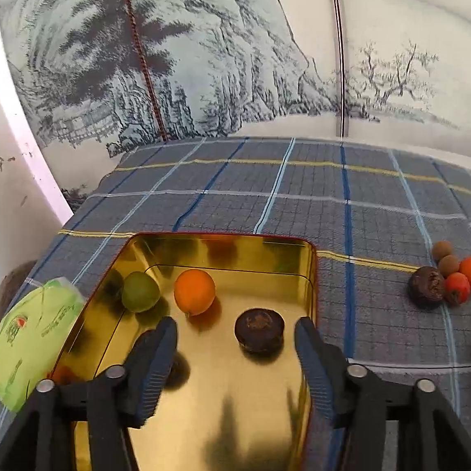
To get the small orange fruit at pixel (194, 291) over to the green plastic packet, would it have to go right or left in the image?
Left.
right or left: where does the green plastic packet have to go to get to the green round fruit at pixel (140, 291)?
Right.
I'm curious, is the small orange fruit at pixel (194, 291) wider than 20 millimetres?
Yes.
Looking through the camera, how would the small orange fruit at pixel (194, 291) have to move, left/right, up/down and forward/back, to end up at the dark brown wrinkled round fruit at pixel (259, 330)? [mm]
50 millimetres to the right, 25 millimetres down, 26 millimetres back.
